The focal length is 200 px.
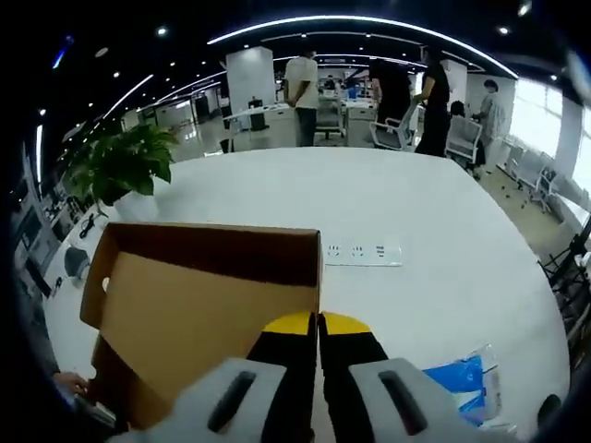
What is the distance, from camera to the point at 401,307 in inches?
9.54

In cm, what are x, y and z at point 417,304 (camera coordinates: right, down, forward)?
(16.0, 11.7, 24.2)

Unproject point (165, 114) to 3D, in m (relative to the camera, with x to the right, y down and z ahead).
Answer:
(-4.599, -3.521, 4.109)

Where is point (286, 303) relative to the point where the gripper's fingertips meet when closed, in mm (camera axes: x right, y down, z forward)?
(-30, 7, 18)

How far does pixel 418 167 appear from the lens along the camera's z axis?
60.6 centimetres

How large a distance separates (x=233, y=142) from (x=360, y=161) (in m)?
3.395

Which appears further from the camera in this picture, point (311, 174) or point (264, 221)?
point (311, 174)

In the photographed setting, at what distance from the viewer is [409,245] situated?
0.332 meters

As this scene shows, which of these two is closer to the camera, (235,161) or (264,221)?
(264,221)

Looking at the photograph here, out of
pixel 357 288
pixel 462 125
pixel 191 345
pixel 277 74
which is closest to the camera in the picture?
pixel 191 345

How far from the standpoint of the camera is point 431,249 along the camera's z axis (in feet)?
1.049

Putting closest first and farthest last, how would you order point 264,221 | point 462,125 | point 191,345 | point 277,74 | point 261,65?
point 191,345
point 264,221
point 462,125
point 261,65
point 277,74

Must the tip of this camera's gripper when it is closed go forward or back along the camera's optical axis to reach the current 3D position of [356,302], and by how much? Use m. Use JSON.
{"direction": "forward", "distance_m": 0.132}

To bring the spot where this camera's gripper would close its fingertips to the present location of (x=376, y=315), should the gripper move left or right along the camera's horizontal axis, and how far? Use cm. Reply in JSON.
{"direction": "right", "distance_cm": 8.0}

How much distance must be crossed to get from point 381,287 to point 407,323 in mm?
71

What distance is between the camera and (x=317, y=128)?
2.612 meters

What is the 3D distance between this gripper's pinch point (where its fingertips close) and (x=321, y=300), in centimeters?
14.8

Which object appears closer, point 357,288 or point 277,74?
point 357,288

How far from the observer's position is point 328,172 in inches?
22.91

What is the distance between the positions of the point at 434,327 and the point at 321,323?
221mm

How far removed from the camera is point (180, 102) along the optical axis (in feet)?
13.890

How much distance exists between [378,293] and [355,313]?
0.047m

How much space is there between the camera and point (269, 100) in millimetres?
4404

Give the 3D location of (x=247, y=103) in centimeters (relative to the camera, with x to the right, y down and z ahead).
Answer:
(-168.7, -328.2, 428.9)

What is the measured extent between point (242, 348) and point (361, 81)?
584.3cm

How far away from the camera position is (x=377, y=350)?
70 mm

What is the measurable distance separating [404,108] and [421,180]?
1.801 metres
